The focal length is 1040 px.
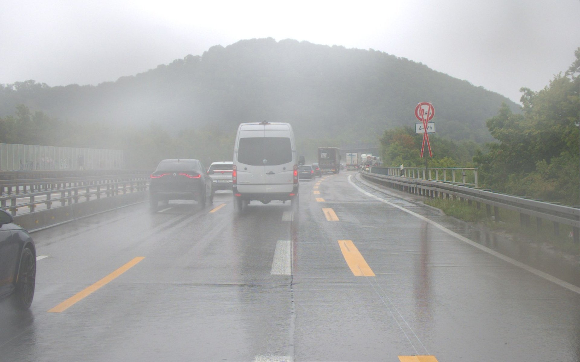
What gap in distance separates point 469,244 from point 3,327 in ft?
98.5

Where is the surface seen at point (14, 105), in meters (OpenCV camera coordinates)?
(-9.88, -2.60, 37.36)

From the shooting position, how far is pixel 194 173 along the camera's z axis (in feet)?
107

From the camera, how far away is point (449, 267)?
37923mm

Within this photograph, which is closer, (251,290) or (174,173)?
(251,290)

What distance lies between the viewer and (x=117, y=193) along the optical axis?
31526 millimetres

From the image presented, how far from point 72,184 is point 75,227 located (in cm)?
104

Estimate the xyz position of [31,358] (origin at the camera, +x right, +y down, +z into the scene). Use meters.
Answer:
(-2.01, 1.41, 8.11)

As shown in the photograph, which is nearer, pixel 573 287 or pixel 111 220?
pixel 573 287

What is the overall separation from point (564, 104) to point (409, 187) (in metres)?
12.1

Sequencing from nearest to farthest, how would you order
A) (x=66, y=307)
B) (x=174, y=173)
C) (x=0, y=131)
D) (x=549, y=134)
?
1. (x=66, y=307)
2. (x=174, y=173)
3. (x=0, y=131)
4. (x=549, y=134)

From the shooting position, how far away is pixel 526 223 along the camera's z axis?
24.2 metres

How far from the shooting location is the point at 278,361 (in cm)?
790

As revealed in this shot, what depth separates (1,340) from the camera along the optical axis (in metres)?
8.61

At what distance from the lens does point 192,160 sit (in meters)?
29.8

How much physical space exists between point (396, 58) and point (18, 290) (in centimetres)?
2977

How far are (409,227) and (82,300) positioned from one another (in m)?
27.5

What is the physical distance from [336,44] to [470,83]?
5096 mm

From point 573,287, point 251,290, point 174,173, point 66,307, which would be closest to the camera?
point 66,307

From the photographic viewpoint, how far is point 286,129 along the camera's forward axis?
29819mm

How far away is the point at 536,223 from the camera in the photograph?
21.6 m

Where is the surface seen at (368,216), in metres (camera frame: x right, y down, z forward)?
(2.99, 1.43, 38.33)
